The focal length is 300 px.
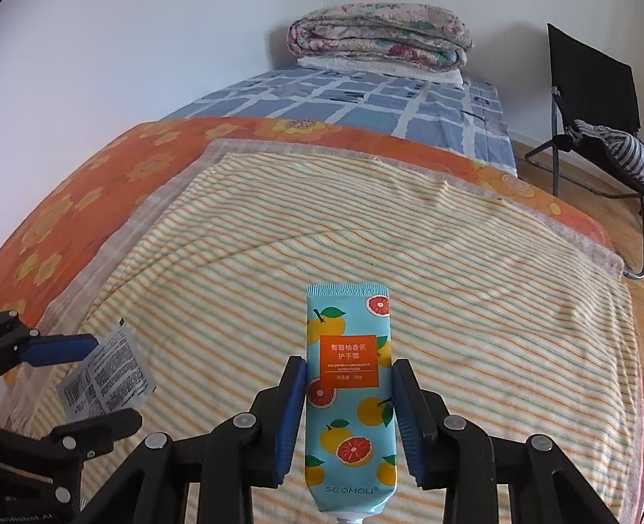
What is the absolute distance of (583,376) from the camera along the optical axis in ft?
0.58

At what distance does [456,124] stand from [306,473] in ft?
2.39

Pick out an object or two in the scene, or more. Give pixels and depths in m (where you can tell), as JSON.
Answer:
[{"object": "sachet", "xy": [105, 382], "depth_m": 0.132}, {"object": "blue checked sheet", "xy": [343, 99], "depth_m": 0.726}, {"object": "orange floral sheet", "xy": [99, 191], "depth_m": 0.437}, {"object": "black folding chair", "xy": [595, 93]}, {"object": "folded quilt", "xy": [376, 35], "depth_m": 0.902}, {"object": "light-blue hand cream tube", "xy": [350, 385], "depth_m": 0.109}]

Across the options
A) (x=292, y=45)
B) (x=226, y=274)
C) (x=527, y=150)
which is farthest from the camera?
(x=527, y=150)

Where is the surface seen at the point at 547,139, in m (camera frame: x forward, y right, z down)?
(1.210, 1.221, -0.721)

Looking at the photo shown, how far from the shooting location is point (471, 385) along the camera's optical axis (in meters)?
0.18

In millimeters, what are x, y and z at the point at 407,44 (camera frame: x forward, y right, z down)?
(896, 305, -847)

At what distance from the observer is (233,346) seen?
0.698ft

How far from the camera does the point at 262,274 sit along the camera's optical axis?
0.26 m

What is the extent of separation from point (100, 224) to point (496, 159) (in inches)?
27.17

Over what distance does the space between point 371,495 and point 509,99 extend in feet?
5.80

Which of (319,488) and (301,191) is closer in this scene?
(319,488)

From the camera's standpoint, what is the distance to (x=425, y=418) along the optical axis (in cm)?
7.5

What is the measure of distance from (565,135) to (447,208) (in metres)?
0.79

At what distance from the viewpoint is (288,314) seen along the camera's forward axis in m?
0.23

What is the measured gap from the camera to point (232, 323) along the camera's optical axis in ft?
0.74

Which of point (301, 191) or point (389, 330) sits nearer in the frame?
point (389, 330)

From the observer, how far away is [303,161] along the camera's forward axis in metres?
0.38
